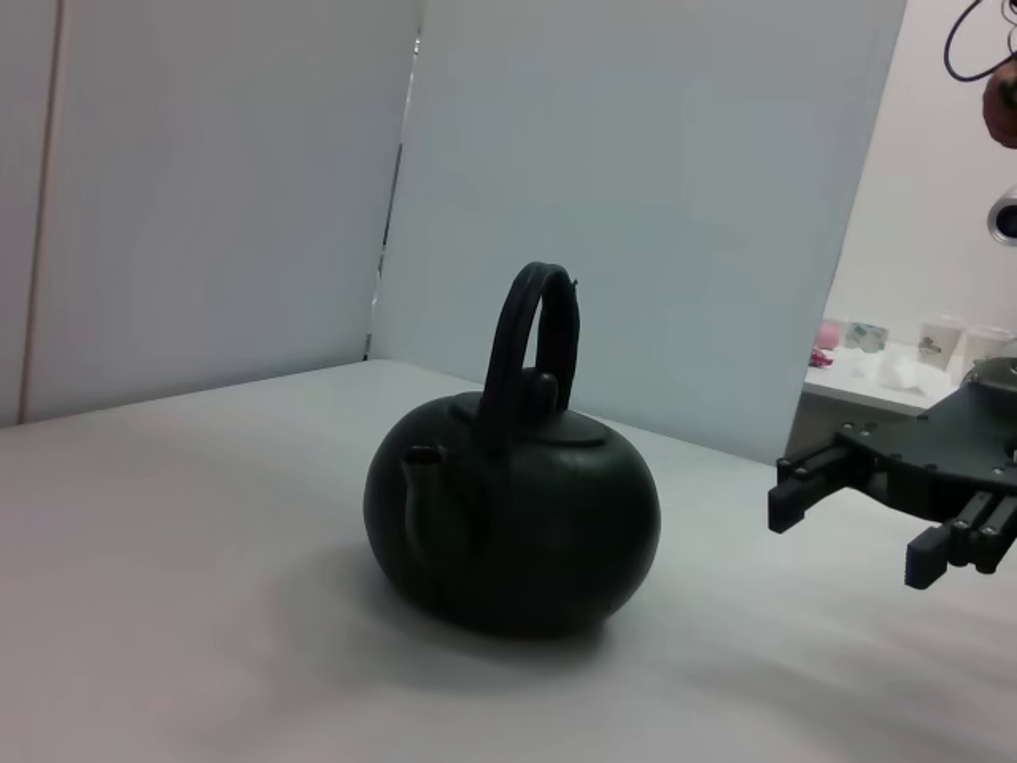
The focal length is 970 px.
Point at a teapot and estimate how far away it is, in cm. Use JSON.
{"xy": [514, 509], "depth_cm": 39.0}
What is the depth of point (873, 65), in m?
0.753
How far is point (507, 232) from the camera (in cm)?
87.1
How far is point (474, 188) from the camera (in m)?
0.875
